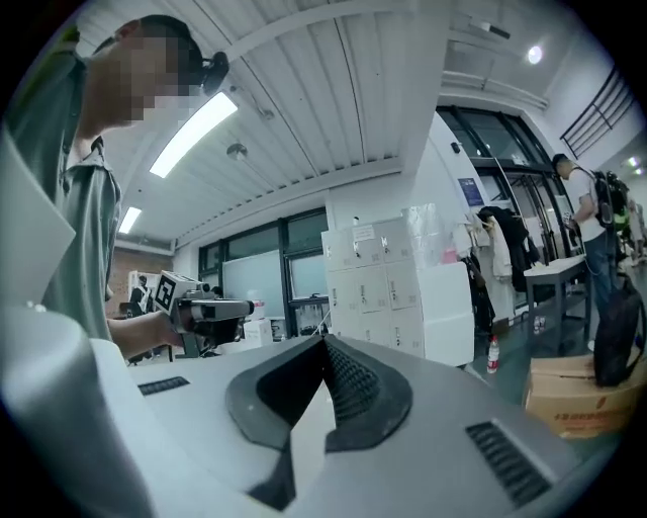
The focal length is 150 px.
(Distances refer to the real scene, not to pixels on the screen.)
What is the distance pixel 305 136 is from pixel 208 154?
114.6 cm

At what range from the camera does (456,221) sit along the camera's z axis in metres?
1.385

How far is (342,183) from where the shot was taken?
6.681 ft

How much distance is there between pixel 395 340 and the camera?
1.276 meters

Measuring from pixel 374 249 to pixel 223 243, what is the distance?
128.23 inches

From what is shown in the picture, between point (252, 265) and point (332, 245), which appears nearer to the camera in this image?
point (332, 245)

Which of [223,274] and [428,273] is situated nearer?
[428,273]

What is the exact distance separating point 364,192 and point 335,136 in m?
0.831

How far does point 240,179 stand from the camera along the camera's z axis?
187.3cm

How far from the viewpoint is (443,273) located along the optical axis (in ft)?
3.885

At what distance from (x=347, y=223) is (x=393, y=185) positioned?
32.96 inches

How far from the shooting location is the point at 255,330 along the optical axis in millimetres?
1876

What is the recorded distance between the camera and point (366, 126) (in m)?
1.348

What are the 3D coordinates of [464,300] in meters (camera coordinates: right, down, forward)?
(1.260, 0.379, 1.085)

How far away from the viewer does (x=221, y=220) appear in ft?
8.677

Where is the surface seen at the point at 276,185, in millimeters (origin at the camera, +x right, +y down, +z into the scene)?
(-769, -1149, 2196)

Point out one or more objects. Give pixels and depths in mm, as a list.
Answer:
- lockers (378, 294): 1381 mm
